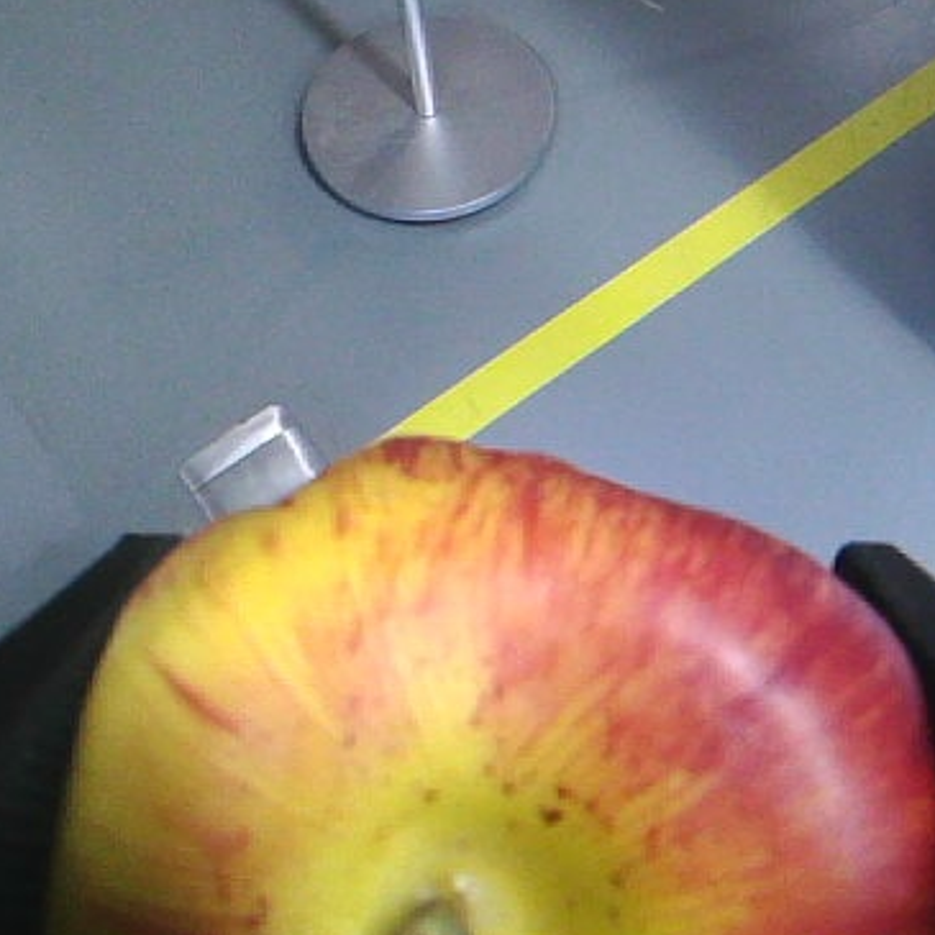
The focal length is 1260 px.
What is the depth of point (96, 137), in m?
1.42
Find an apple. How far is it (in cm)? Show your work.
Position in the image: (462, 708)
Edges: (88, 704), (923, 704)
Apparent size = 923 - 88 = 835 px
Physical size ≈ 6.0 cm
Depth = focal length * physical size / apparent size = 1260 * 6.0 / 835 = 9.1 cm
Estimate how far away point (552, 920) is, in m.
0.09
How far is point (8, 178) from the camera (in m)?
1.40
